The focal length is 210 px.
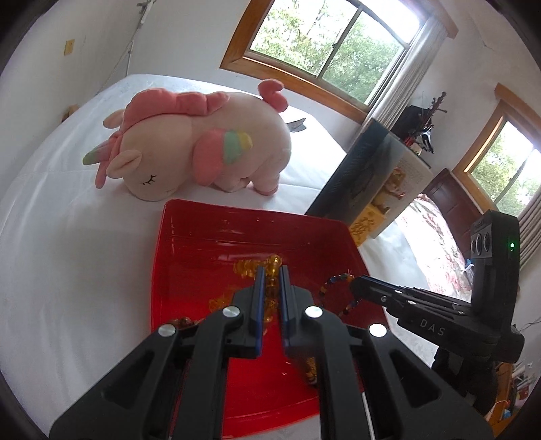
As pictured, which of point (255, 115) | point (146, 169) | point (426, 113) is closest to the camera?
point (146, 169)

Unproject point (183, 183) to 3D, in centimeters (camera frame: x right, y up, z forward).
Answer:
(-14.4, 6.4, 31.2)

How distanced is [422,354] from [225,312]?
0.427 m

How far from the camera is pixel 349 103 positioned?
1.682 metres

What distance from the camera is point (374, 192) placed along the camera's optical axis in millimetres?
272

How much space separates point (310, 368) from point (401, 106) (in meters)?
2.287

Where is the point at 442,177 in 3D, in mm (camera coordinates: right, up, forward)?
(2201, 578, 1957)

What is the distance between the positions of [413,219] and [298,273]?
1.745 m

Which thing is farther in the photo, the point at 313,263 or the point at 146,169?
the point at 313,263

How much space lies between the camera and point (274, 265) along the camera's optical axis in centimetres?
12.9

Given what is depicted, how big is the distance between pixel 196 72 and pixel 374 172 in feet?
5.145

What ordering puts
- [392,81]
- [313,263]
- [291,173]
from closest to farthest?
[313,263]
[291,173]
[392,81]

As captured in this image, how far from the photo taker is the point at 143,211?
25.3 centimetres

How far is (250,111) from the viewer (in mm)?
256

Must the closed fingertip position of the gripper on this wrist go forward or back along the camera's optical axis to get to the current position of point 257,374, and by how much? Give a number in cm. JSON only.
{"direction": "forward", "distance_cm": 4.9}

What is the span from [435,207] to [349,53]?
75.48 inches

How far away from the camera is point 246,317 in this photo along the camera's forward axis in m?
0.078

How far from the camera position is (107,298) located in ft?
0.534

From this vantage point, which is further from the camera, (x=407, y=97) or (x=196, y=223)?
(x=407, y=97)

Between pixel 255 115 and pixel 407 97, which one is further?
pixel 407 97

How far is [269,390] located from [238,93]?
0.383 metres

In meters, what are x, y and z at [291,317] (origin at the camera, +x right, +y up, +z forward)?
(0.008, -0.039, 0.079)

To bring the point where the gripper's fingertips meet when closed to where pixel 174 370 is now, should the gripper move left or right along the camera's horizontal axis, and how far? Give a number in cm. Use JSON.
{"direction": "left", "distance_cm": 3.3}

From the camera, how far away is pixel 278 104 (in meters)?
0.292

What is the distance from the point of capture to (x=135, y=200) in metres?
0.257

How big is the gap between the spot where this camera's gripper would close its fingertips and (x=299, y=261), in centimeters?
18.4

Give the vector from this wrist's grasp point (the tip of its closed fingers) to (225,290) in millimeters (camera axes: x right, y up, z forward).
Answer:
(-55, -45, 102)
